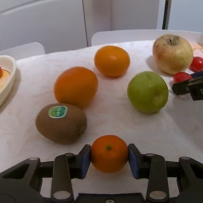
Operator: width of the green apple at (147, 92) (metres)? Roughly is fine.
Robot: 0.05 m.
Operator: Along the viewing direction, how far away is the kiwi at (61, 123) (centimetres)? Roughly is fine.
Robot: 17 cm.
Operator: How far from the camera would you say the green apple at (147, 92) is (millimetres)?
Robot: 188 mm.
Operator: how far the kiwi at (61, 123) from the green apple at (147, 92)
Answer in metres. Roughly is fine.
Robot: 0.10 m.
